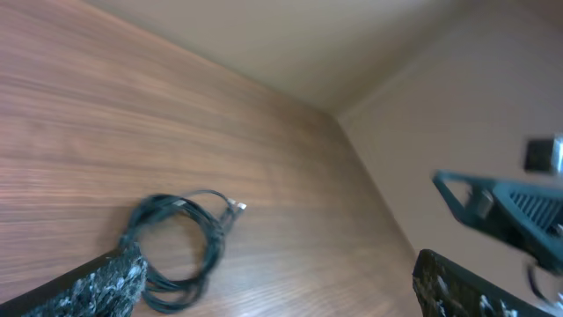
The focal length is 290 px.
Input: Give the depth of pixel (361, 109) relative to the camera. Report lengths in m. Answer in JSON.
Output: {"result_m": 1.112}
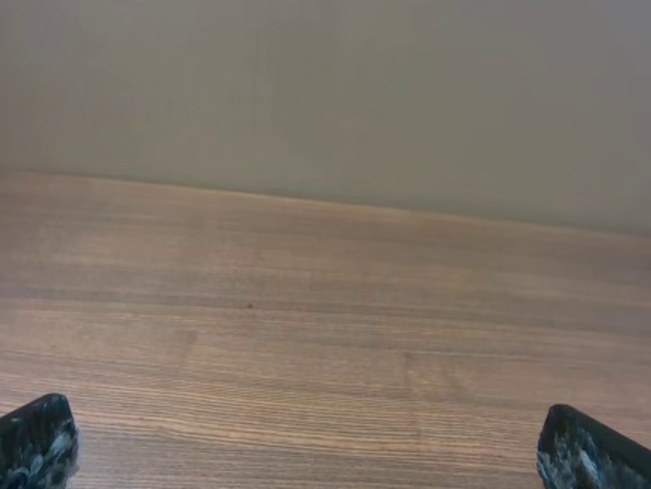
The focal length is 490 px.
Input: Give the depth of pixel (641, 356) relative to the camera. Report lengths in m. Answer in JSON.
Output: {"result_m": 0.422}
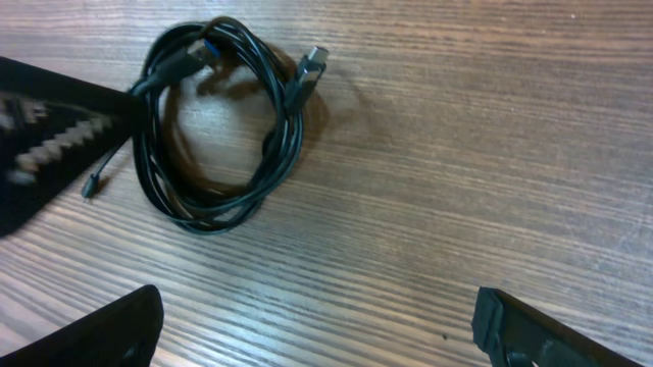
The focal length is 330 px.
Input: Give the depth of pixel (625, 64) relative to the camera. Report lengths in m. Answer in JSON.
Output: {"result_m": 0.150}
